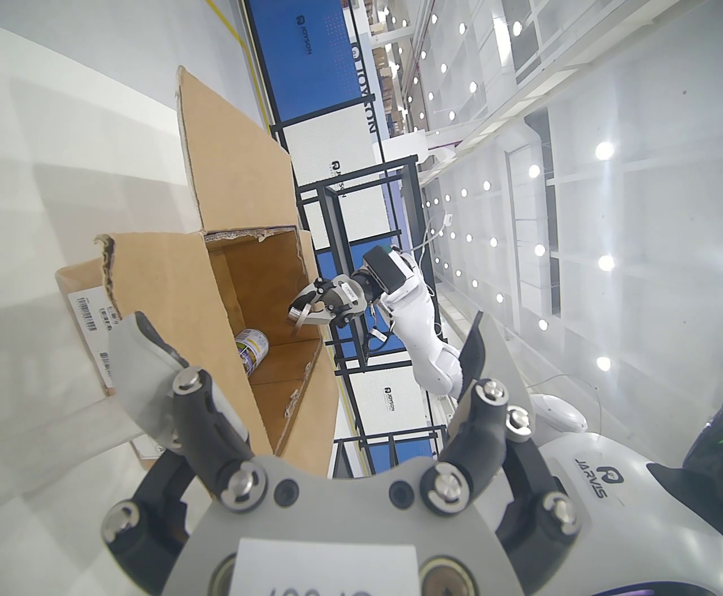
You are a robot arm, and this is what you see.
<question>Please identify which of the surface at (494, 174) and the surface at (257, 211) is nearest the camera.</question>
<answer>surface at (257, 211)</answer>
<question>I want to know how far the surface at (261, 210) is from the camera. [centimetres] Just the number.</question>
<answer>31.7</answer>
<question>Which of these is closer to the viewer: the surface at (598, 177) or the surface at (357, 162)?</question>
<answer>surface at (357, 162)</answer>
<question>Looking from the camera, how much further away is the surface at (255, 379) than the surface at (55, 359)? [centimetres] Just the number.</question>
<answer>21.9</answer>
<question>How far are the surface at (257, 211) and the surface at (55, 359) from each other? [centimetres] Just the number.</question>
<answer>23.4</answer>
